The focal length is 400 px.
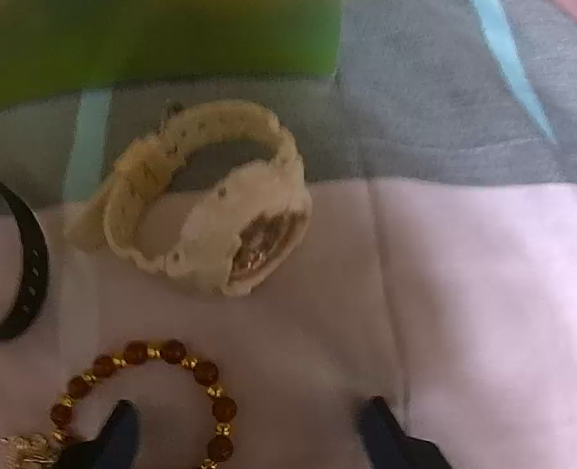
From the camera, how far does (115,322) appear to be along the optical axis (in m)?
0.121

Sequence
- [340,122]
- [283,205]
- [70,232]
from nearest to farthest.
[283,205]
[70,232]
[340,122]

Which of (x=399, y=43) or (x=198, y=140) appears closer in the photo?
(x=198, y=140)

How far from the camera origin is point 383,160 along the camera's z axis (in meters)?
0.143

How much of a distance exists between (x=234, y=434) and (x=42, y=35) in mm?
160

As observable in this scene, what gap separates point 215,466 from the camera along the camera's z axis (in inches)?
4.16

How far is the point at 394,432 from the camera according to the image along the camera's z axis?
0.089 m

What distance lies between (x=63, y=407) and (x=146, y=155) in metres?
0.089

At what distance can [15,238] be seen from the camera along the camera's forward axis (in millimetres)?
132

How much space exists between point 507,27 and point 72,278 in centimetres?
23.6

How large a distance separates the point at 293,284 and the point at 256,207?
0.120 ft

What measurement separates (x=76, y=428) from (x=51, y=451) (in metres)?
0.014

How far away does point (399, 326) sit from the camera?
122mm

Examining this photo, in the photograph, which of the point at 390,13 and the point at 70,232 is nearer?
the point at 70,232

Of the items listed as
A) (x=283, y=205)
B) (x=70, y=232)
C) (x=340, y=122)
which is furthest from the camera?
(x=340, y=122)

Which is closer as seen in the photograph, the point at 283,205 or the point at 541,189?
the point at 283,205

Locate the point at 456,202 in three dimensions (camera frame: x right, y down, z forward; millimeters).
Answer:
(62, -13, 138)

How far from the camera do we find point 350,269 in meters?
0.129

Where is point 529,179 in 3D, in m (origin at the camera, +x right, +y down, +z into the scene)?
(0.098, -0.026, 0.141)

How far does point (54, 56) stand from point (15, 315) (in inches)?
4.06

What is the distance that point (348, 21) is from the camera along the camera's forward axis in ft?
0.555

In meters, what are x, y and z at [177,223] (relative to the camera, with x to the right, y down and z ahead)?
(-0.038, -0.004, 0.134)

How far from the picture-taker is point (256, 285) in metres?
0.124
